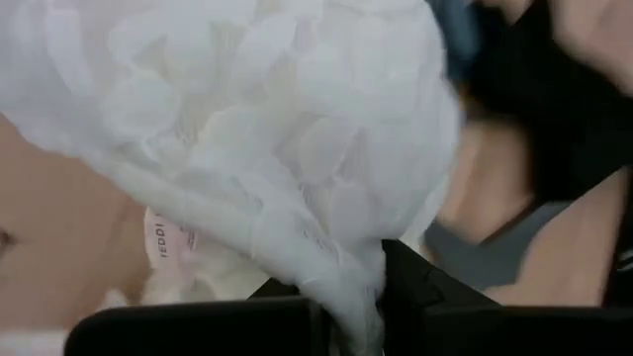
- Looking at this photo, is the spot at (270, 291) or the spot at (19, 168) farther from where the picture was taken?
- the spot at (19, 168)
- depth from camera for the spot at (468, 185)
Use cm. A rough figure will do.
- 29 cm
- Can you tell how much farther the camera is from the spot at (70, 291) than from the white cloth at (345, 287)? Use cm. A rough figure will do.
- 13 cm
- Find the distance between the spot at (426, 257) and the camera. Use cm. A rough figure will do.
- 26 cm
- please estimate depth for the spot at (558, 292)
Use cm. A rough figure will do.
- 30 cm
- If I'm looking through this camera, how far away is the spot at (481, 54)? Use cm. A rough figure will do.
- 27 cm
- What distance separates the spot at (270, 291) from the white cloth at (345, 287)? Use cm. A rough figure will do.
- 2 cm
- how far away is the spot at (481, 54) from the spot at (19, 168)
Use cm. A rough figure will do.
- 35 cm
